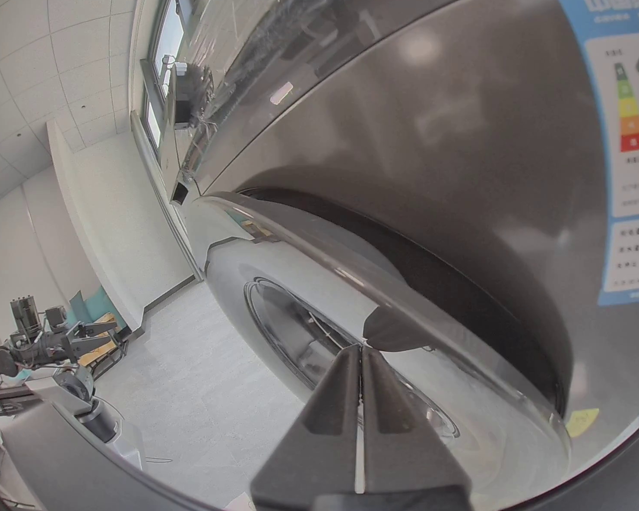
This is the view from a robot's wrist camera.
**Question:** Looking at this photo, what's the depth of point 302,126? Measure in inches. Reply in plain English.
**Answer:** 3.9 inches.

**Question:** Work out whether point 174,363 or point 181,282 is the more distant one. Reply in plain English.
**Answer:** I'd go with point 181,282.

**Question:** what is distance of point 460,184 to the camera
Measure in inches. Reply in plain English.
**Answer:** The depth is 2.6 inches.

**Question:** Nearer to camera: point 179,334, or point 180,382? Reply in plain English.
**Answer:** Point 180,382 is the nearer one.

**Question:** What is the depth value of point 429,162? Measure in inches. Reply in plain English.
**Answer:** Maybe 2.7 inches.

**Question:** Point 181,282 is how far from point 429,162? Measure in inches. Reply in plain English.
**Answer:** Best guess: 152.2 inches.

